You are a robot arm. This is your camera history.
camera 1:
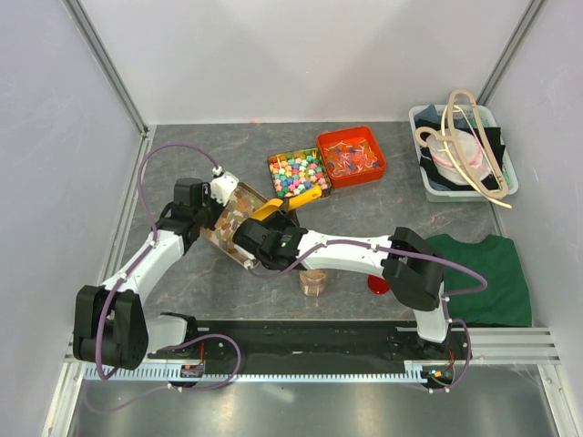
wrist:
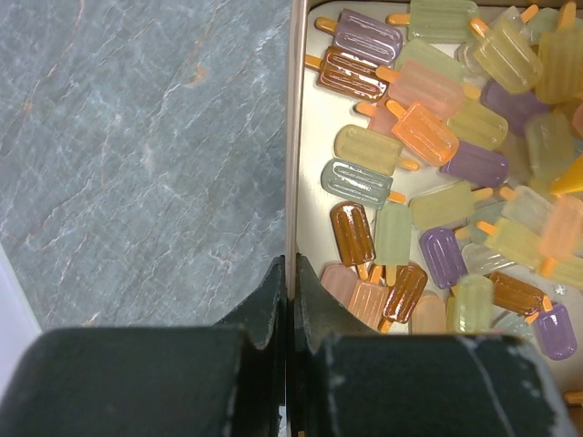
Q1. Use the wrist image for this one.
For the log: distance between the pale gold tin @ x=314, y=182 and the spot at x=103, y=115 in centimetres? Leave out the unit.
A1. 23.5

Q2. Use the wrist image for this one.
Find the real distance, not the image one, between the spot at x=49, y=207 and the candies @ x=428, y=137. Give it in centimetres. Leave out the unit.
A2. 33.1

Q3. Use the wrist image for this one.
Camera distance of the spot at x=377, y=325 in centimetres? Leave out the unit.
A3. 16.2

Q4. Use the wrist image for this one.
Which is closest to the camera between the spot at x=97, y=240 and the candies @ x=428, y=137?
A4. candies @ x=428, y=137

